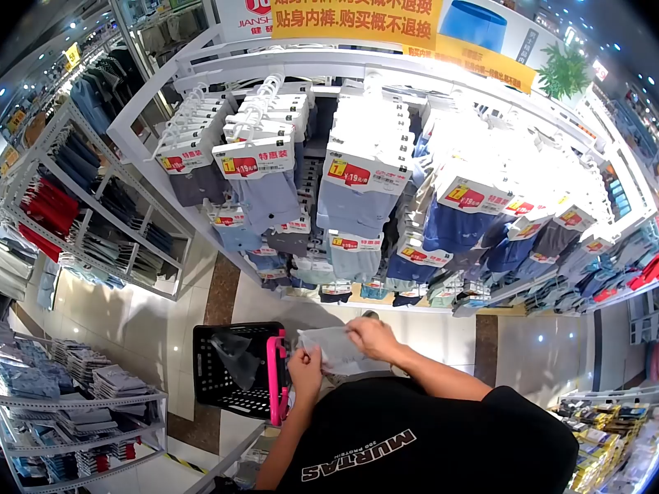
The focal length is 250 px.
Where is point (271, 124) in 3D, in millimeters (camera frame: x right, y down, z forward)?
(-94, -202, 370)

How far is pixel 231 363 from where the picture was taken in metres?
1.200

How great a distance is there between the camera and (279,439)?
36.5 cm

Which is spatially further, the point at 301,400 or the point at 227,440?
the point at 227,440

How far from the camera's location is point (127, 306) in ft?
5.482

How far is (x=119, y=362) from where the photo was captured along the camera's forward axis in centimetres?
138.9

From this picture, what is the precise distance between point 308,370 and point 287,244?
1.171 ft

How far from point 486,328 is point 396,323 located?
0.741 m

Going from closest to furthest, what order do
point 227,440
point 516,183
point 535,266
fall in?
point 516,183, point 535,266, point 227,440

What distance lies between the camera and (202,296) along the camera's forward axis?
5.557 ft

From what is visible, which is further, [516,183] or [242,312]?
[242,312]

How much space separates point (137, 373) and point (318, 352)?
6.294 feet

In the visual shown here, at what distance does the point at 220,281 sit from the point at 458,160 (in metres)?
1.737

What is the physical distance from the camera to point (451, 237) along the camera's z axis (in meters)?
0.400

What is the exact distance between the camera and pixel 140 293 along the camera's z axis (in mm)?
1705

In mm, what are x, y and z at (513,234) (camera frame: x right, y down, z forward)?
(331, -29, 368)

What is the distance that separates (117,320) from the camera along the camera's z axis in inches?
64.36

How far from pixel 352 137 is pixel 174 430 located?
2.228 meters

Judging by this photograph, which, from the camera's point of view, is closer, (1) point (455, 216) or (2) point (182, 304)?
(1) point (455, 216)

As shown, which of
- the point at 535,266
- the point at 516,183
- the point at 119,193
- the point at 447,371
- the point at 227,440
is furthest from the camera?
the point at 227,440

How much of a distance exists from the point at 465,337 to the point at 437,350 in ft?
0.902

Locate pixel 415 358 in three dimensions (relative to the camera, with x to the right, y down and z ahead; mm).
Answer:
(167, 213, 430)

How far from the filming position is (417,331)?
155.3 centimetres
